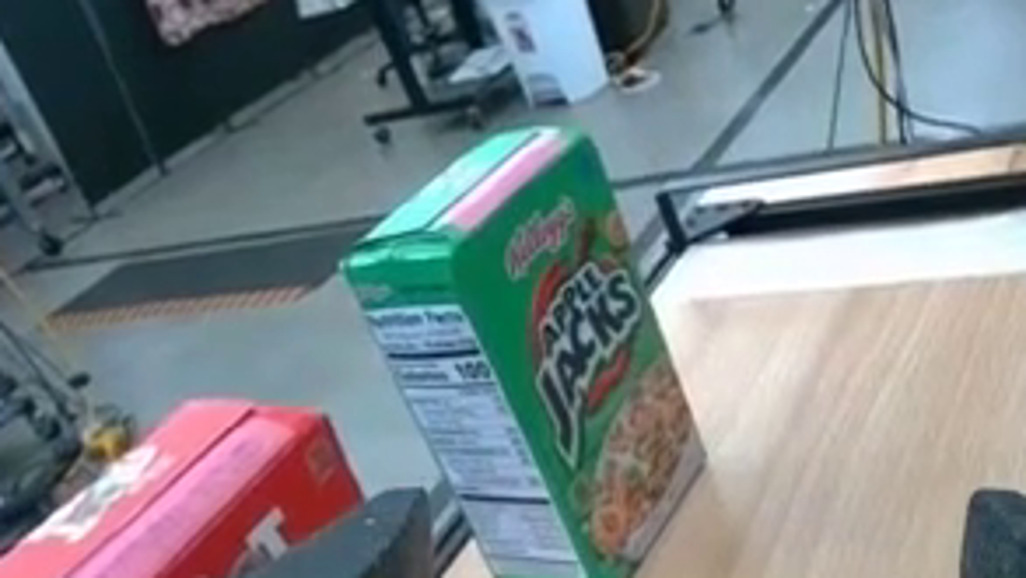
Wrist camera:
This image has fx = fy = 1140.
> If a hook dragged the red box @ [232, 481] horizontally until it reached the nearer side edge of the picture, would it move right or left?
left
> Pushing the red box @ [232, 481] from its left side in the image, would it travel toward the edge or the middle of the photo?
the middle
